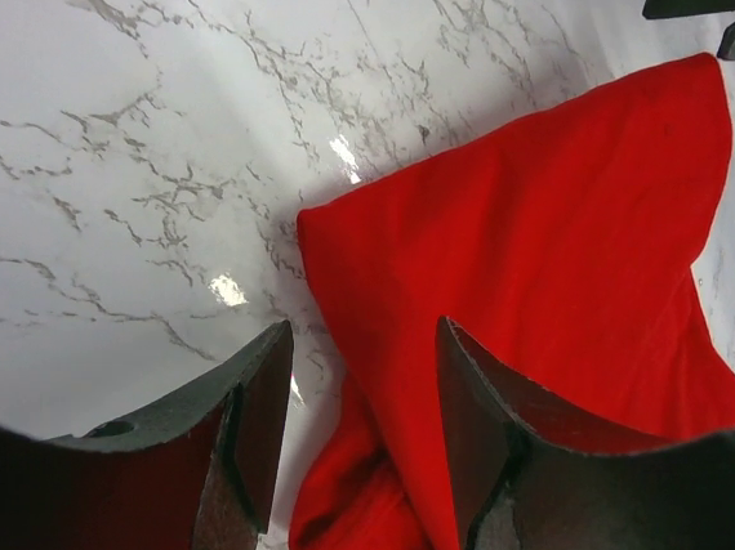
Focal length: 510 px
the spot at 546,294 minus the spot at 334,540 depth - 4.8 cm
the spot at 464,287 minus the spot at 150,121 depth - 3.7 cm
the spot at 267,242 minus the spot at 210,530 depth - 8.8 cm
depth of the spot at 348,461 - 16.7 cm
